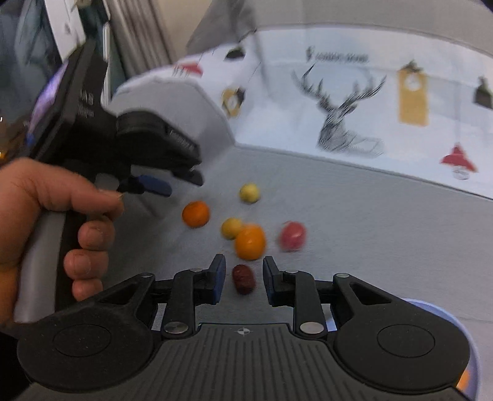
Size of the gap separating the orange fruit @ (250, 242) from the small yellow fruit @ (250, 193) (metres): 0.054 meters
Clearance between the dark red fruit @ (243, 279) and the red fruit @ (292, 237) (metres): 0.041 meters
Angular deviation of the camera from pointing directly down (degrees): 46 degrees
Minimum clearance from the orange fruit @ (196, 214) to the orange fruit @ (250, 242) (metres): 0.066 meters
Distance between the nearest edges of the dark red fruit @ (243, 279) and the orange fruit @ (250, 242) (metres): 0.010 meters
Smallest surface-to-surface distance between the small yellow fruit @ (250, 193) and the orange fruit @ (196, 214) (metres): 0.047 meters
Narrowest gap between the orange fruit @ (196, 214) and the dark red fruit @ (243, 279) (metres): 0.090 meters
